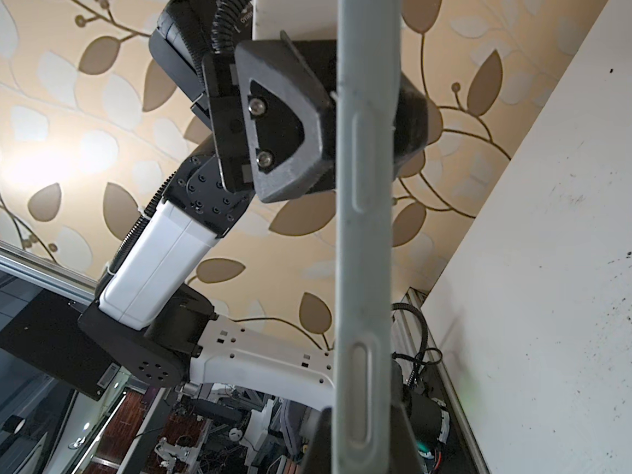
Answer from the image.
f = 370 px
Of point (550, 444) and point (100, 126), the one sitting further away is point (100, 126).
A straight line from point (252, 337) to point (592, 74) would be 590 millimetres long.
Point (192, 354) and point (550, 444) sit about 393 millimetres from each other.
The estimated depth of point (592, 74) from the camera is 487 millimetres.
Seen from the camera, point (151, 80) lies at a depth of 650 millimetres.
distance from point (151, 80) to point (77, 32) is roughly 122 millimetres
